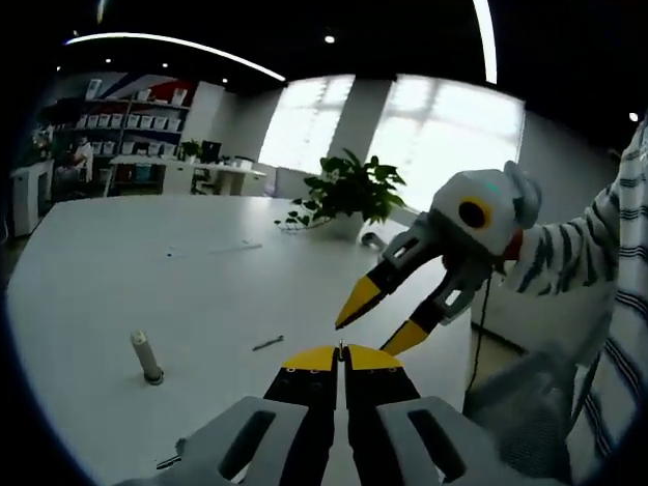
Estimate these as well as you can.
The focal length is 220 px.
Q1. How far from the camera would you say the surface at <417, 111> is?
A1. around 218.4 centimeters

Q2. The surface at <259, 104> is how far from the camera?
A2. around 404.8 centimeters

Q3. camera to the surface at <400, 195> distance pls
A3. around 243.4 centimeters

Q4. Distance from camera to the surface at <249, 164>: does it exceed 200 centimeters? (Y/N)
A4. Y

